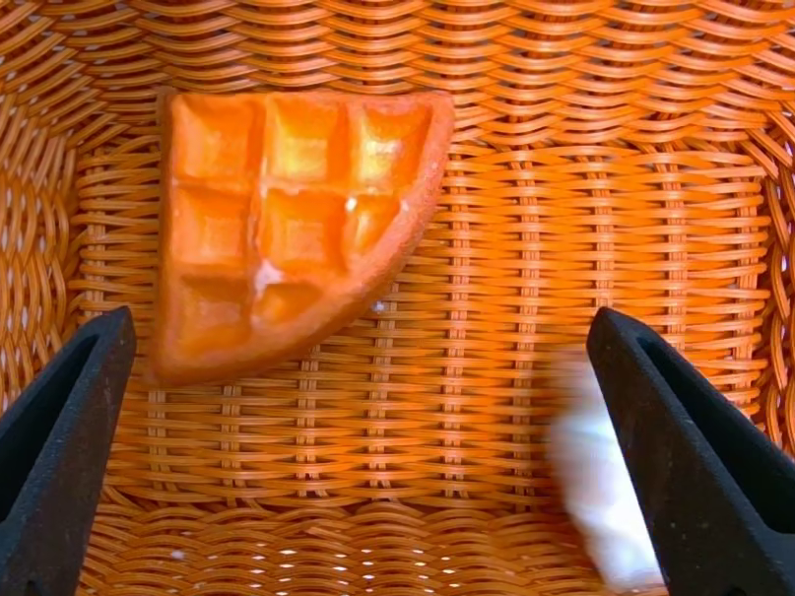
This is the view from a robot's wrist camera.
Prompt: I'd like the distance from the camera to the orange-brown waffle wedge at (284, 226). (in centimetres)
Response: 17.0 cm

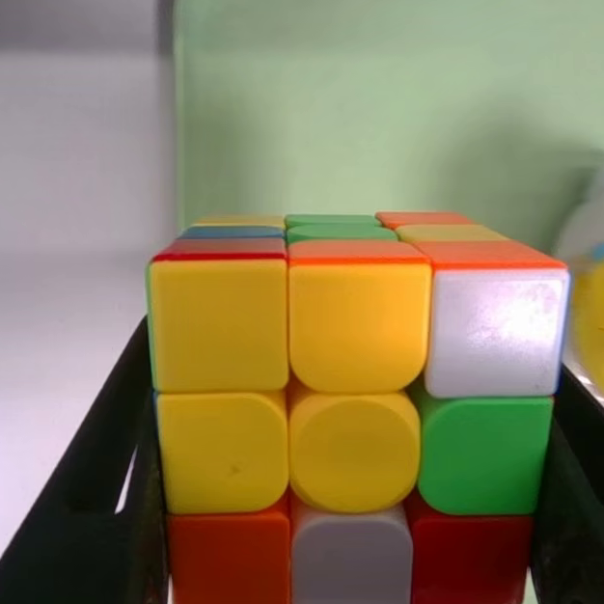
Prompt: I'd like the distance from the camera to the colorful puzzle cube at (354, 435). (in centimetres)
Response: 10.0 cm

